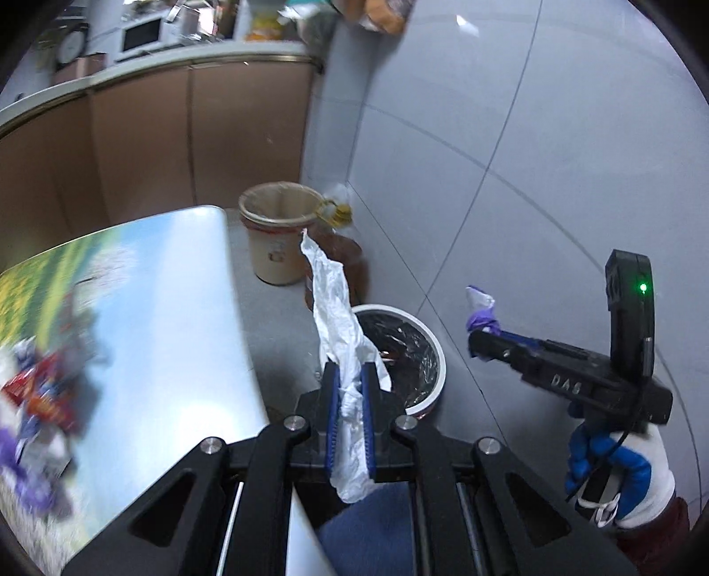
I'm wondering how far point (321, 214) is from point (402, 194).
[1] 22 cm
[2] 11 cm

1

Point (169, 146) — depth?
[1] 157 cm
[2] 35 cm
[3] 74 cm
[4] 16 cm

3

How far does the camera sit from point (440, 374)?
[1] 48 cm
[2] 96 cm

1

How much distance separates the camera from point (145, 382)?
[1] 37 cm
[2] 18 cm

2

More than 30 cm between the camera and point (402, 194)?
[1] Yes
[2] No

1

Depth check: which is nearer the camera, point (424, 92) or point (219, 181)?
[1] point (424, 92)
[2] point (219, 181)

1

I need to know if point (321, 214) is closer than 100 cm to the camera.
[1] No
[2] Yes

2

